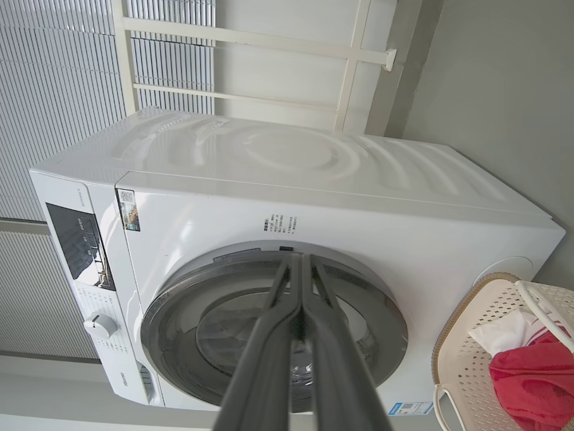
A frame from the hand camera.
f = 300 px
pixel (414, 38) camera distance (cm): 101.8
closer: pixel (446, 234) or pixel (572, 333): pixel (572, 333)
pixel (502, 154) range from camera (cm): 61.8
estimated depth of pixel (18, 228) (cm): 131.8
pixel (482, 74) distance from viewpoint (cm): 71.0
